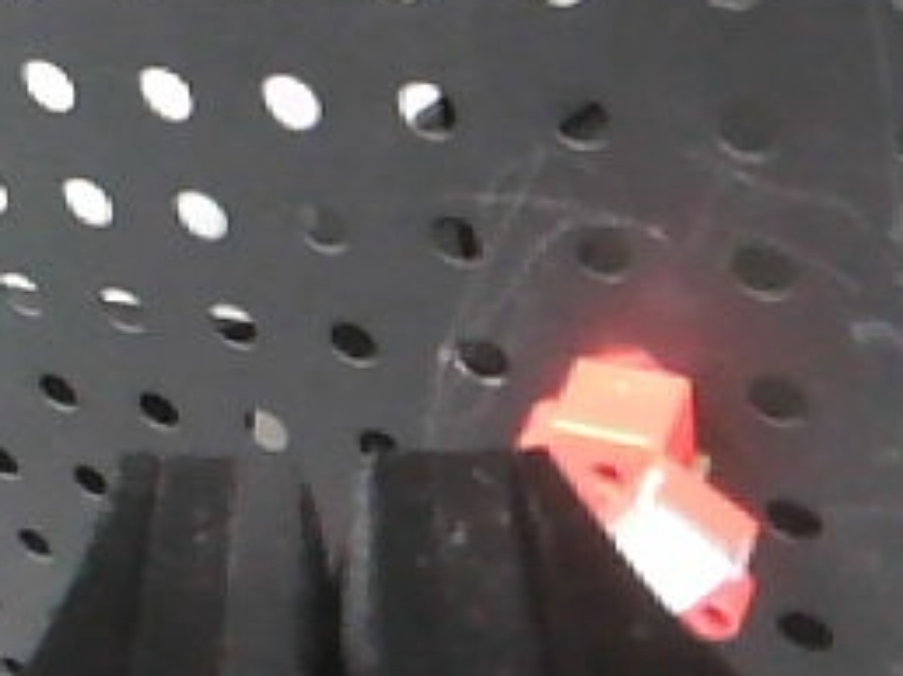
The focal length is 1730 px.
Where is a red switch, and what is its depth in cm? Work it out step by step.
Position in the image: (617, 429)
Edges: (570, 375), (754, 581)
Apparent span = √((754 − 570)² + (581 − 375)²) = 276 px
Actual span ≈ 3.0 cm
Distance = focal length × actual span / apparent span = 1730 × 3.0 / 276 = 18.8 cm
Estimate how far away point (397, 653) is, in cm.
8.8
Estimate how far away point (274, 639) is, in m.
0.091
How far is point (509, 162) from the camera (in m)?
0.180
